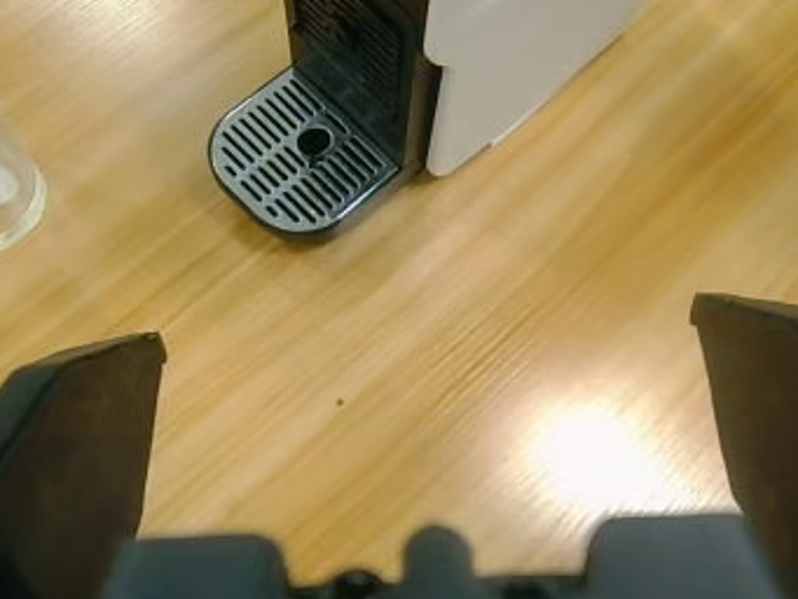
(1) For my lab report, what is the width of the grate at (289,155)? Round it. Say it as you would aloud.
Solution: eight centimetres
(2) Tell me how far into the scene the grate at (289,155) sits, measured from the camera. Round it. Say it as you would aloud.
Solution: thirty-six centimetres
